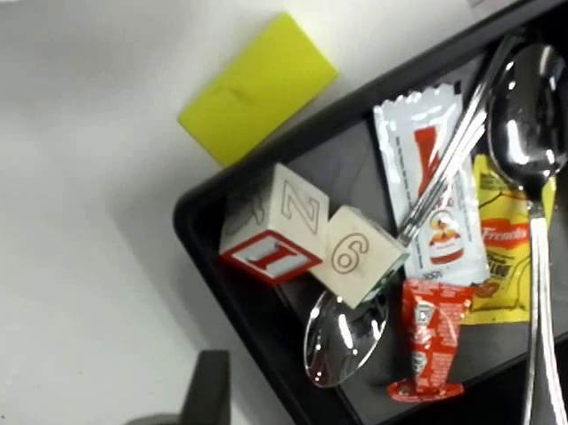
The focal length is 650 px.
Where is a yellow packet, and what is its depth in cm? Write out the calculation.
Location: (503, 208)
Endpoints: (495, 172), (495, 323)
Apparent size = 323 − 172 = 151 px
Physical size ≈ 7.0 cm
Depth = focal length × physical size ÷ apparent size = 650 × 7.0 ÷ 151 = 30.1 cm
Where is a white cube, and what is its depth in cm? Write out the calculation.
Location: (273, 230)
Endpoints: (251, 273), (302, 178)
Apparent size = √((302 − 251)² + (273 − 178)²) = 108 px
Physical size ≈ 4.1 cm
Depth = focal length × physical size ÷ apparent size = 650 × 4.1 ÷ 108 = 24.7 cm
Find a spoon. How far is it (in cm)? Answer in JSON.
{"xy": [531, 130], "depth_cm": 25.6}
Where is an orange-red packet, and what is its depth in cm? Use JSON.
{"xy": [436, 301], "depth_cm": 28.7}
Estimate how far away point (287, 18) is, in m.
0.232
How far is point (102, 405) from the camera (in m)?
0.324
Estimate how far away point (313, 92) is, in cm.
24.5
